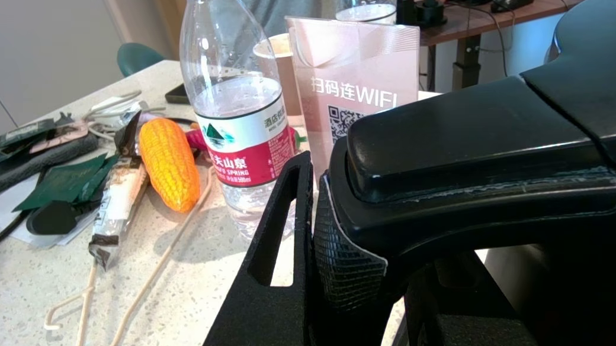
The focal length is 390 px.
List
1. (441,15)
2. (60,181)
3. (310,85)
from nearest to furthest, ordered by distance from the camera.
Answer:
(310,85), (60,181), (441,15)

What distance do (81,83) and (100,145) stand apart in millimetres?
1385

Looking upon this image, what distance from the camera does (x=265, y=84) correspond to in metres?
0.252

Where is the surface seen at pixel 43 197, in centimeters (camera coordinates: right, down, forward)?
(-27.0, 2.5, 39.8)

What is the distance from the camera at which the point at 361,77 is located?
0.248 metres

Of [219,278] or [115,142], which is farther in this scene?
[115,142]

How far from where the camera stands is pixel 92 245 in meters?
0.307

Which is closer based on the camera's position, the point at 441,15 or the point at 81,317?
the point at 81,317

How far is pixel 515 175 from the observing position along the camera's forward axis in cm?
6.8

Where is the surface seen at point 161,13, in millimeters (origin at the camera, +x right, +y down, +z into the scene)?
(-764, -835, 2070)

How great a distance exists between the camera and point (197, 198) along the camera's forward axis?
36.4 centimetres

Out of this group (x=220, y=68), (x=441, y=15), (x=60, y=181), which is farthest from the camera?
(x=441, y=15)

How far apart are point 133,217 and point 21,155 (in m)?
0.245

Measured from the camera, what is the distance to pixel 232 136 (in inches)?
10.11

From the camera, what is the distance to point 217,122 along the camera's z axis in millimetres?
253

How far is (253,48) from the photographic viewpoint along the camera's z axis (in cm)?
24.3

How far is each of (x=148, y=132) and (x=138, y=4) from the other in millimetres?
1835

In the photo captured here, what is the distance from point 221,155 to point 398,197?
0.686 ft

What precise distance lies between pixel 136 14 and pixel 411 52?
2058 mm

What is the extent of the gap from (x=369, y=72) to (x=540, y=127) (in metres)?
0.179

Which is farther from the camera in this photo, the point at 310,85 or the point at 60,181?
the point at 60,181

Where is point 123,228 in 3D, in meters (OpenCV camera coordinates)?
(-0.156, 0.047, 0.328)

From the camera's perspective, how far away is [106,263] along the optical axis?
1.039ft
